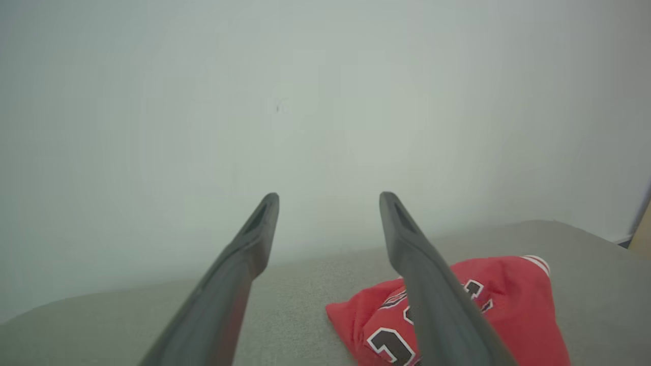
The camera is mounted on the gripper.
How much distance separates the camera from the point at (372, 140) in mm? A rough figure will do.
548 millimetres
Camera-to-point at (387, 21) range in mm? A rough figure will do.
475 millimetres
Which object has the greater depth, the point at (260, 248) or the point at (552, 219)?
the point at (552, 219)
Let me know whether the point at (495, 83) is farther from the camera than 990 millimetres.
no
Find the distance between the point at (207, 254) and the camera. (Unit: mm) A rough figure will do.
533 millimetres
